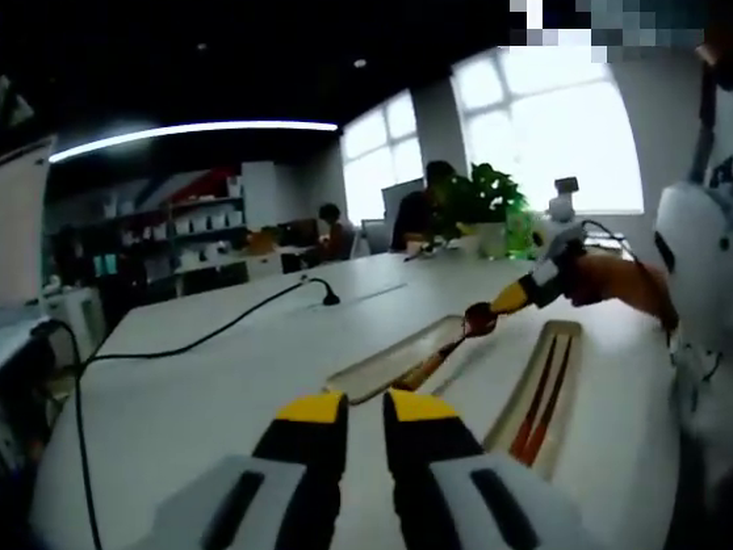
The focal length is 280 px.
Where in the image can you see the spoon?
[447,347]

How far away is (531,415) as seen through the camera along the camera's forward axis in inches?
6.60

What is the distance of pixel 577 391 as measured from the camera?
174 millimetres

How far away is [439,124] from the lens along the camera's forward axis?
2768 millimetres

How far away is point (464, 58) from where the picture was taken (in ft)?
7.259

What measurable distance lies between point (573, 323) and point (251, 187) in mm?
5405

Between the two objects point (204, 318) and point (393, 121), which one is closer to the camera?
point (204, 318)

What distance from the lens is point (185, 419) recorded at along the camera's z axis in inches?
7.89

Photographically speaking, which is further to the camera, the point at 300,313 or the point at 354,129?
the point at 354,129

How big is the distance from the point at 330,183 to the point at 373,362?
476.7cm

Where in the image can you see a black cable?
(189,344)

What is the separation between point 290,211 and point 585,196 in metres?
4.914

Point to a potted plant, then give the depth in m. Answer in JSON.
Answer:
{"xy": [478, 202], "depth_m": 0.949}

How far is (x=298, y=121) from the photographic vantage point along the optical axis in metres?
3.422

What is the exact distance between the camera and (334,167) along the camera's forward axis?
453.0 cm

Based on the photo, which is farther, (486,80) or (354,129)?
(354,129)

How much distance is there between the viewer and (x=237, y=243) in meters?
3.189

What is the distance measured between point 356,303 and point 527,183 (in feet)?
7.875

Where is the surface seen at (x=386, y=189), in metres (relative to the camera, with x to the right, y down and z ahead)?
(0.256, -1.075, 3.346)

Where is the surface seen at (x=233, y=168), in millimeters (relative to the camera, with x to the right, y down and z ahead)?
(-2557, -2027, 4543)
